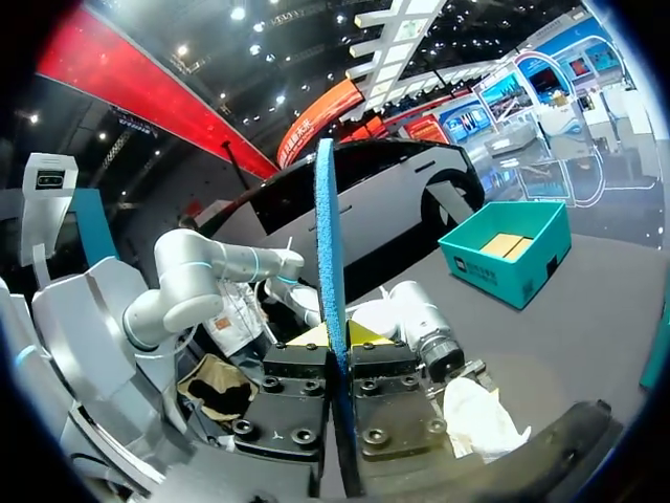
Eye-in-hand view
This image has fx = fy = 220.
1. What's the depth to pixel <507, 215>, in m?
0.63
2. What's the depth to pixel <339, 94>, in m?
5.68
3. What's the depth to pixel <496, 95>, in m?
4.46
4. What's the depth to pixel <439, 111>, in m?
5.75
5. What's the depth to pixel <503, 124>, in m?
4.70
